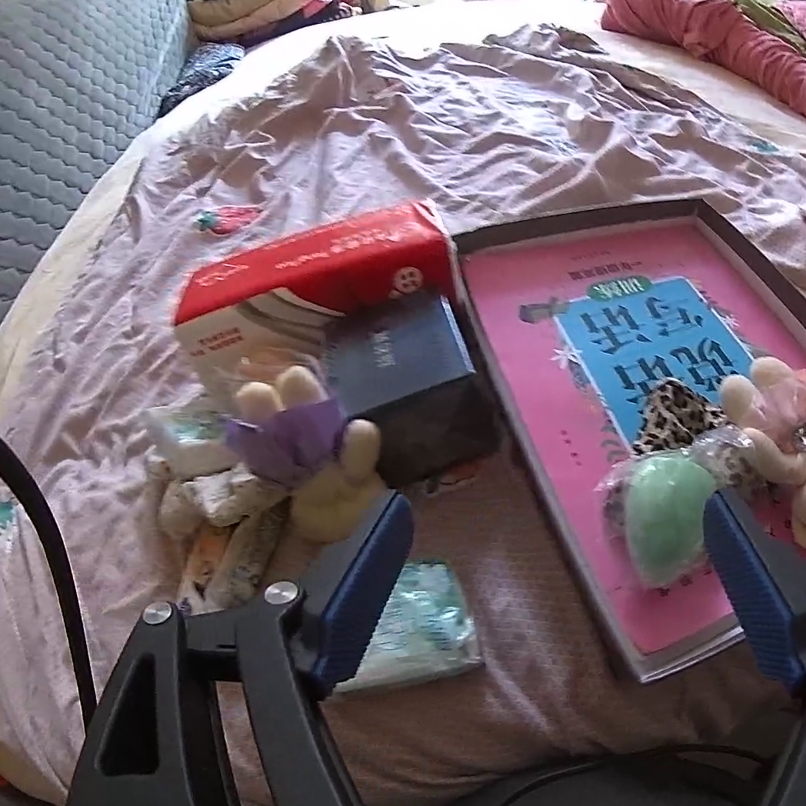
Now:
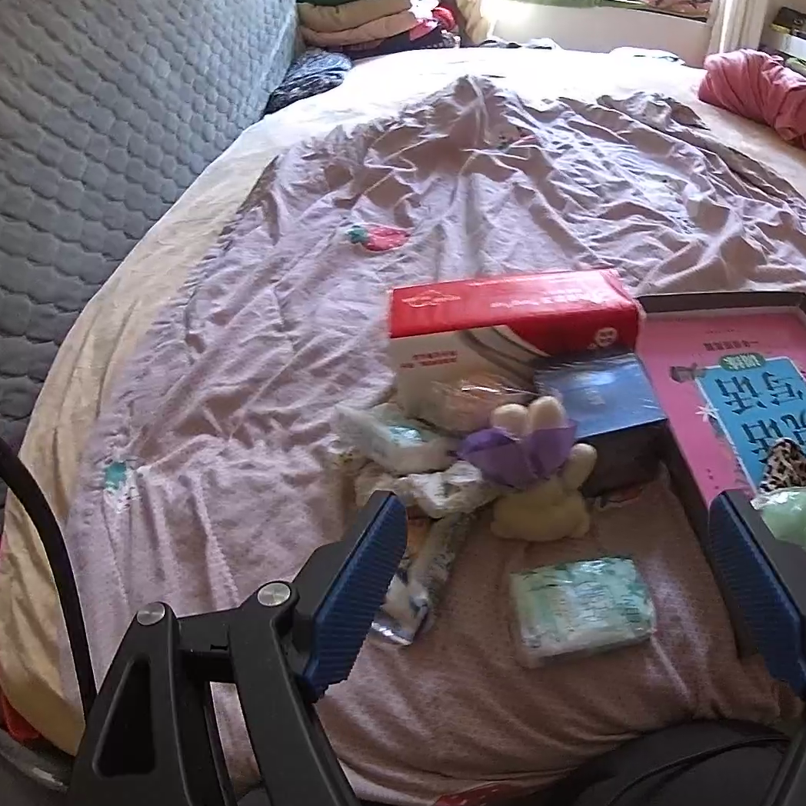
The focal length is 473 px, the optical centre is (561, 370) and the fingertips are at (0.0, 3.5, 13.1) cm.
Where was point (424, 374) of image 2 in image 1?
[212, 359]
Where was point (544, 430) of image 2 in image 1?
[293, 409]
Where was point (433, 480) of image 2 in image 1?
[216, 482]
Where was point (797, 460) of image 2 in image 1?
[684, 407]
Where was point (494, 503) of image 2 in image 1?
[288, 501]
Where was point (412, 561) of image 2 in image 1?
[211, 576]
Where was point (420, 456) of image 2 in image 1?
[205, 455]
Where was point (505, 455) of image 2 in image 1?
[255, 446]
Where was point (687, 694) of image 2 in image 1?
[548, 730]
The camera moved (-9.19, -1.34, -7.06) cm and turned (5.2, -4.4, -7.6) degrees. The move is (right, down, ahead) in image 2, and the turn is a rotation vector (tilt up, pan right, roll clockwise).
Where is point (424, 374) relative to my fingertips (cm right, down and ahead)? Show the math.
Same point in image 1: (212, 359)
Lens distortion: too large to triangulate
Depth by eye ≈ 30.9 cm
Right of the camera ≈ -9.2 cm
Down from the camera ≈ 0.3 cm
From the fingertips = (right, down, depth) − fingertips = (-9.2, 0.3, 30.9) − (0.0, 3.5, 13.1) = (-9.2, -3.2, 17.8) cm
Is that point where the fingertips would close? no
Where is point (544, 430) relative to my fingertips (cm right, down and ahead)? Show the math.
Same point in image 1: (293, 409)
Lens distortion: too large to triangulate
Depth by eye ≈ 25.0 cm
Right of the camera = (x − centre x) × depth / focal length = (544 − 561) × 25.0 / 473 = -0.9 cm
Down from the camera = (y − centre y) × depth / focal length = (430 − 370) × 25.0 / 473 = 3.2 cm
From the fingertips = (right, down, depth) − fingertips = (-0.9, 3.2, 25.0) − (0.0, 3.5, 13.1) = (-0.9, -0.3, 11.9) cm
Is that point where the fingertips would close? no
